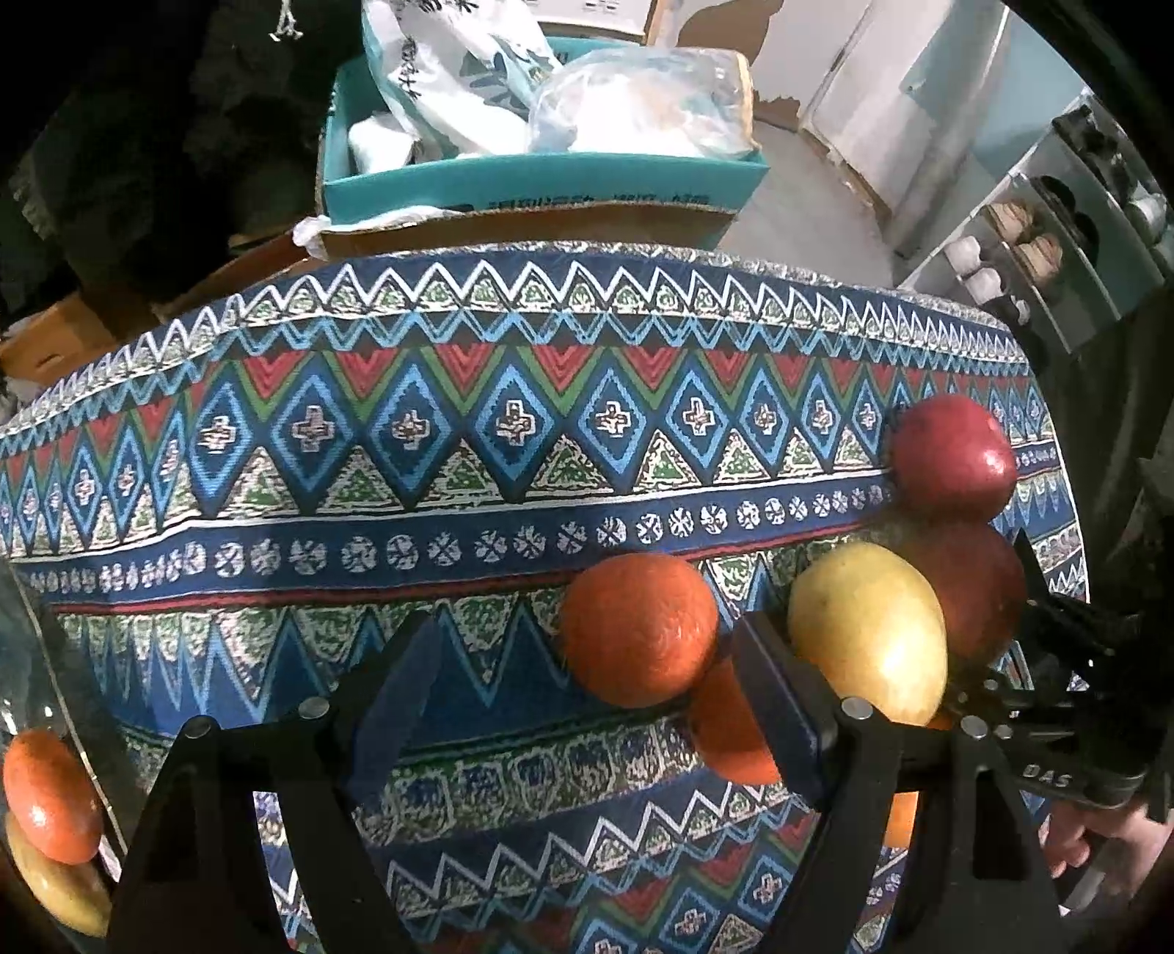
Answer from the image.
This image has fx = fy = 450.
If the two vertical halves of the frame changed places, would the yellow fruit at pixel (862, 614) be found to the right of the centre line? No.
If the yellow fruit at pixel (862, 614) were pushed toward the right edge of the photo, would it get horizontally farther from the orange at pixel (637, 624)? Yes.
